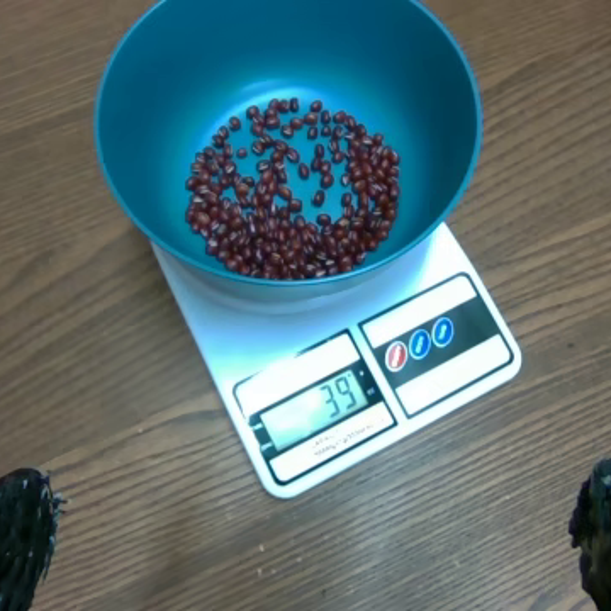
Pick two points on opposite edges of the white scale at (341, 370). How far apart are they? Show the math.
Physical size ≈ 15.1 cm
Edge pixels: (213, 377), (462, 253)
Apparent size = √((462 - 213)² + (377 - 253)²) = 278 px
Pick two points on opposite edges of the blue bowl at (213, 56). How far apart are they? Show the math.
Physical size ≈ 16.2 cm
Edge pixels: (97, 149), (477, 149)
Apparent size = 477 - 97 = 380 px
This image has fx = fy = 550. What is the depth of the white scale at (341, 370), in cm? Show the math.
Distance = focal length · physical size / apparent size = 550 · 15.1 / 278 = 29.9 cm
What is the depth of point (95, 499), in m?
0.281
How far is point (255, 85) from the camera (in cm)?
31.1
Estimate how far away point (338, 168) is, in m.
0.303
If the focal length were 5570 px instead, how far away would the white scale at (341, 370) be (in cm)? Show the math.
Distance = focal length · physical size / apparent size = 5570 · 15.1 / 278 = 302.5 cm
